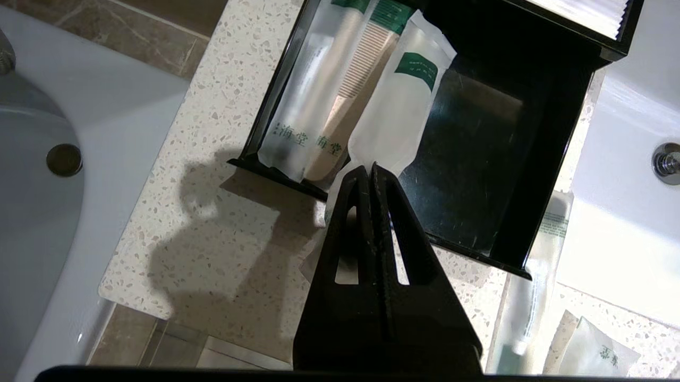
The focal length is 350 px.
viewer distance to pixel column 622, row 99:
44.0 cm.
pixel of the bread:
Not found.
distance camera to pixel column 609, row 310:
28.1 cm.
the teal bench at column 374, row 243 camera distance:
Not in frame.
